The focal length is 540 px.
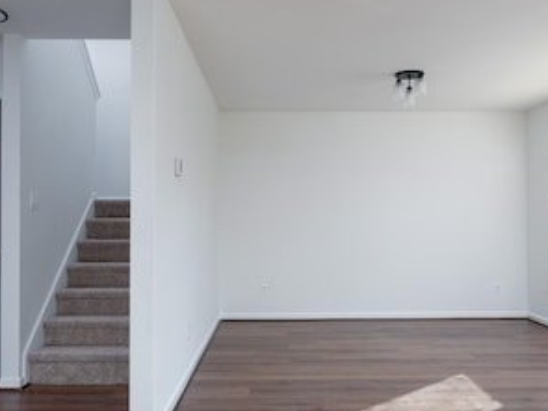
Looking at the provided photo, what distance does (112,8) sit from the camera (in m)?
3.42

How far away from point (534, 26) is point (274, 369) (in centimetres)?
315

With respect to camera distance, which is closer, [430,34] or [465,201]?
[430,34]

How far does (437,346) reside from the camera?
4.99 m

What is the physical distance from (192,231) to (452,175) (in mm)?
3583

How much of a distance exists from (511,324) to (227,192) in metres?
3.58

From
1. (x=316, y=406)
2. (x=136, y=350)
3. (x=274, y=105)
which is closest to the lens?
(x=136, y=350)

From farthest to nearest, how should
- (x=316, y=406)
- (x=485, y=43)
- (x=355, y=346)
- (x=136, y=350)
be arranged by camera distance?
1. (x=355, y=346)
2. (x=485, y=43)
3. (x=316, y=406)
4. (x=136, y=350)

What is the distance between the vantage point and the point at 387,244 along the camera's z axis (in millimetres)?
6421

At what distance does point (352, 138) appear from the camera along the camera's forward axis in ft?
21.2

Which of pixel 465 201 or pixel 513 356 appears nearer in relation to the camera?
pixel 513 356

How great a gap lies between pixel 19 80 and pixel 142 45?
161 cm

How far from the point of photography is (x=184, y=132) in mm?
3916

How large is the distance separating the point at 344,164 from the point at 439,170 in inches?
44.7

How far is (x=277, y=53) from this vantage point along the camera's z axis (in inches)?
167

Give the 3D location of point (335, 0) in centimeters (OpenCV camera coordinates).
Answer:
(37, -121, 321)

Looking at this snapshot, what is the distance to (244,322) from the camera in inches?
245

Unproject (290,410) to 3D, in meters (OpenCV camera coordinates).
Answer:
(0.11, 1.28, 3.35)

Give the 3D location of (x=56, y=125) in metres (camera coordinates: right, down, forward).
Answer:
(-1.89, -0.69, 4.69)

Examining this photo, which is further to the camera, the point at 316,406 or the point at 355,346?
the point at 355,346

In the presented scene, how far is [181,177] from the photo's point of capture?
12.3ft

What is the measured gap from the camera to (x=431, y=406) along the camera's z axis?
3401 millimetres

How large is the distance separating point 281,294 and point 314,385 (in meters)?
2.55
